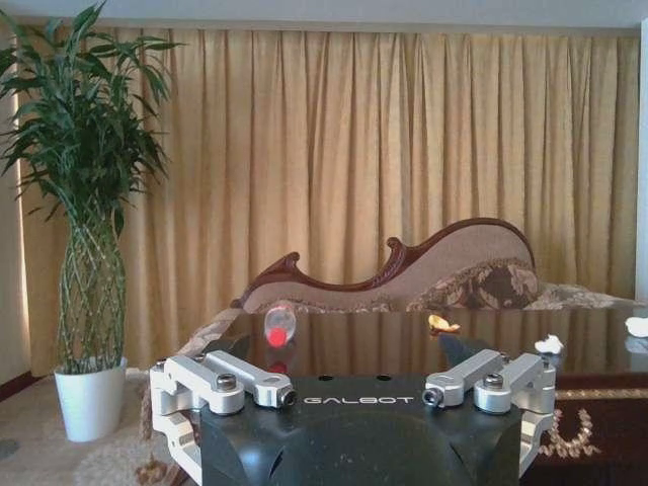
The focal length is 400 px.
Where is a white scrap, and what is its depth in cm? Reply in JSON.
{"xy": [550, 346], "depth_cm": 69.6}
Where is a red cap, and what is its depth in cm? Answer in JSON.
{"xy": [277, 334], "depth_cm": 71.2}
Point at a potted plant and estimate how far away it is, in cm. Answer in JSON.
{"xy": [84, 146], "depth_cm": 187.2}
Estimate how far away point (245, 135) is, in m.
2.681
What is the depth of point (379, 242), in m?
2.722
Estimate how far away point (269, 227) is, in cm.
272.7
